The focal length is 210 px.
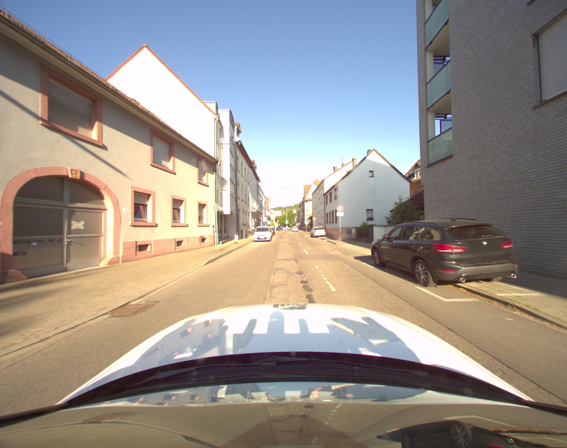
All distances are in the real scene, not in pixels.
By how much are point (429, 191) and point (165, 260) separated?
40.4 ft

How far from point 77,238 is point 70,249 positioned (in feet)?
1.23

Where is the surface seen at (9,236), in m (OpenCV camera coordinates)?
(-7.51, 0.36, 5.74)

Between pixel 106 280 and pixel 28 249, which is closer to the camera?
pixel 106 280

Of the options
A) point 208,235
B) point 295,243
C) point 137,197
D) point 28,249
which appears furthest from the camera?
point 295,243

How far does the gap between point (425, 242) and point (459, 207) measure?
4.65 metres

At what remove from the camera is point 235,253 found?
12485mm

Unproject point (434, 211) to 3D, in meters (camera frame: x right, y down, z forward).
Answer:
(6.70, -0.49, 9.66)

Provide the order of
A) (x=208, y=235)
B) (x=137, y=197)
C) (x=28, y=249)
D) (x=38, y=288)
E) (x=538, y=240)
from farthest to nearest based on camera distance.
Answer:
(x=208, y=235)
(x=137, y=197)
(x=28, y=249)
(x=538, y=240)
(x=38, y=288)

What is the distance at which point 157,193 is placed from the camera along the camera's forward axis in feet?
36.1

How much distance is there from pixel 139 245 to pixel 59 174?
411 cm

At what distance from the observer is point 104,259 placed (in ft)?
27.2

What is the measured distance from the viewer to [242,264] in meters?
8.42

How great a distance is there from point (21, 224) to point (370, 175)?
29.5 meters

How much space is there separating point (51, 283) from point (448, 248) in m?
9.73

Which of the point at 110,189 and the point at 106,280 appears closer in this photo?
the point at 106,280

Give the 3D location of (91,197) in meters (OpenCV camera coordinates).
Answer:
(-8.28, -1.06, 8.97)

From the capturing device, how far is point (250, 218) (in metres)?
34.3

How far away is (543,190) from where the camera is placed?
18.4ft

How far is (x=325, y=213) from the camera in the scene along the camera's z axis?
121 feet

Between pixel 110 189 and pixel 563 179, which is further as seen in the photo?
pixel 110 189

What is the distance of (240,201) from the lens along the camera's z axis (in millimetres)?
26493

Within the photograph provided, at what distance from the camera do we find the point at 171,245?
11.9 m
